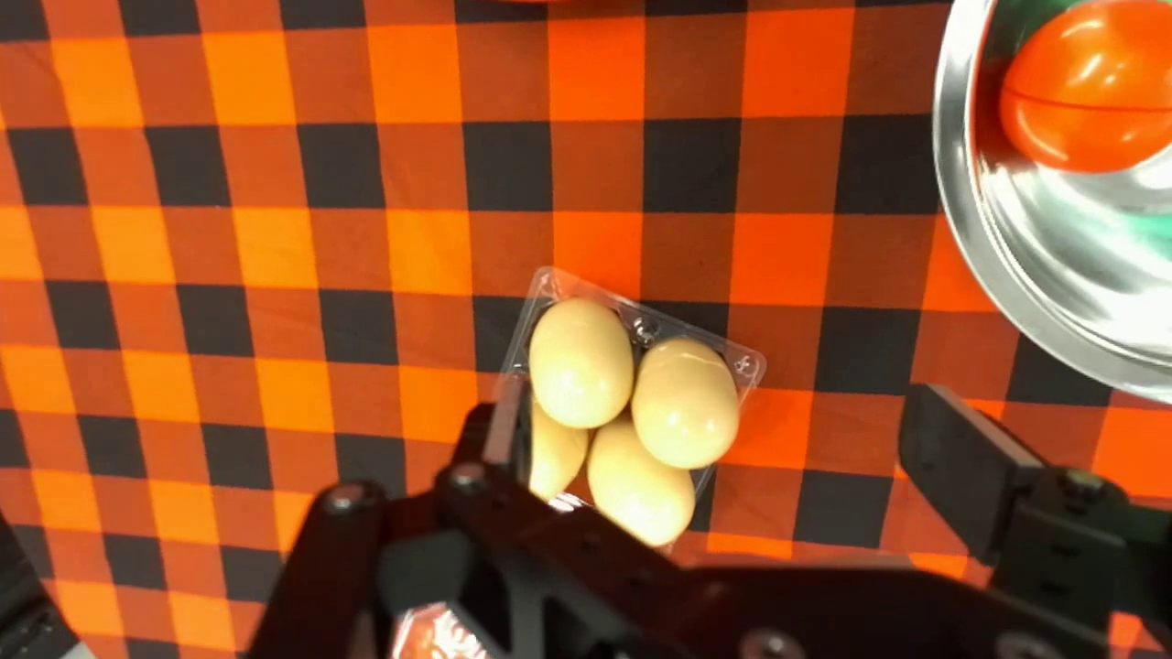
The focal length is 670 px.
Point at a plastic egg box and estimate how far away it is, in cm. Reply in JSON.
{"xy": [555, 285], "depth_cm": 31.4}
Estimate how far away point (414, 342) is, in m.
0.337
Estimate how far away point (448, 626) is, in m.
0.386
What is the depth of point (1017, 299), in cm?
23.2
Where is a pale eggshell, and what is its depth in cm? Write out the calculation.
Position in the image: (641, 491)
Opposite edges: (593, 444), (684, 529)
Apparent size = sqrt((684 - 593)**2 + (529 - 444)**2) = 125 px
Actual size ~ 5.2 cm
Depth = focal length * actual size / apparent size = 670 * 5.2 / 125 = 27.9 cm
